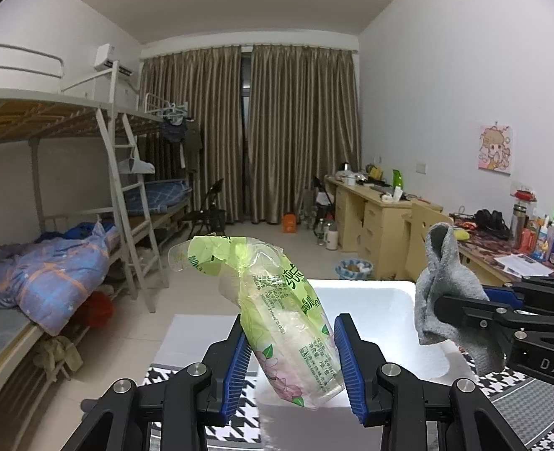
- Find which of point 354,132 and point 335,314 lies farther from the camera.
- Point 354,132.
- What's the camera depth reading for point 132,96?
- 3.09 meters.
- Which is more close to camera, point 197,260 or point 441,108?
- Point 197,260.
- What's the depth of point 222,228 in this frame?
- 3.38 meters.
